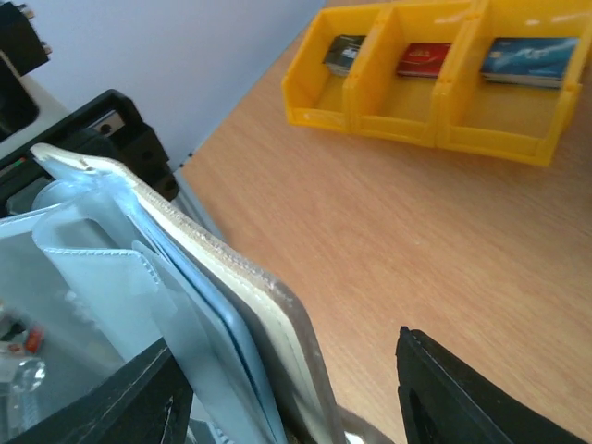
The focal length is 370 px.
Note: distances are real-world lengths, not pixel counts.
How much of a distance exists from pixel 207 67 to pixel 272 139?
0.22 metres

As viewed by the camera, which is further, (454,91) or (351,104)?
(351,104)

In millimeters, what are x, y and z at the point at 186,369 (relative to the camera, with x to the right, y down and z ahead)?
(-26, 36, 87)

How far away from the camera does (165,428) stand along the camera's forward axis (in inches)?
3.11

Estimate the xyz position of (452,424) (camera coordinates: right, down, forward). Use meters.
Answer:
(0.029, 0.037, 0.064)

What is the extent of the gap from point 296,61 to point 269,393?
0.55 m

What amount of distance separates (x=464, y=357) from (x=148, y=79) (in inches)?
25.99

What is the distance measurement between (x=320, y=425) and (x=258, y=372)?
0.02m

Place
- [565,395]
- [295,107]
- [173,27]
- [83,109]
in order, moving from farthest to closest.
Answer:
[173,27]
[295,107]
[565,395]
[83,109]

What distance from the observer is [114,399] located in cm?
5.9

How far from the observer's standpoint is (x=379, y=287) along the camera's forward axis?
442 mm

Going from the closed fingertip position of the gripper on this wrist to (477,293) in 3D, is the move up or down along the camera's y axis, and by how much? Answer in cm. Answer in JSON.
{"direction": "down", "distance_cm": 4.6}

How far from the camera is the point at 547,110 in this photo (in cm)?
41.3

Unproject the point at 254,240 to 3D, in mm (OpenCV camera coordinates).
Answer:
(-60, 34, 568)

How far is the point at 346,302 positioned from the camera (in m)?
0.46

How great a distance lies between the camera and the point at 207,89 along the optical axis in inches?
28.97

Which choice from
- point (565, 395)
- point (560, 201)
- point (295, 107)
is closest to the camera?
point (565, 395)

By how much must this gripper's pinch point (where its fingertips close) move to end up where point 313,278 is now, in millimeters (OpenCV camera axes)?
(26, 47, 397)

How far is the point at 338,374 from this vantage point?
1.415ft

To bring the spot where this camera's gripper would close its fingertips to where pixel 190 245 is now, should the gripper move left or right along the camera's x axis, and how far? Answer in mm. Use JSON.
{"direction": "left", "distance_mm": 24}

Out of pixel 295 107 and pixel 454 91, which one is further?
pixel 295 107

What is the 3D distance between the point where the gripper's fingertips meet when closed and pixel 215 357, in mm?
23

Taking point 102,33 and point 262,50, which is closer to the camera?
point 102,33

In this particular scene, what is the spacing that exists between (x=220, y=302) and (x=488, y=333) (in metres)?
0.38

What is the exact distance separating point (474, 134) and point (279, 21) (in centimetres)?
50.5

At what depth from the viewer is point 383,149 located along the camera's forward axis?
1.666 ft

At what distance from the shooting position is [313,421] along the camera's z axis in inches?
3.16
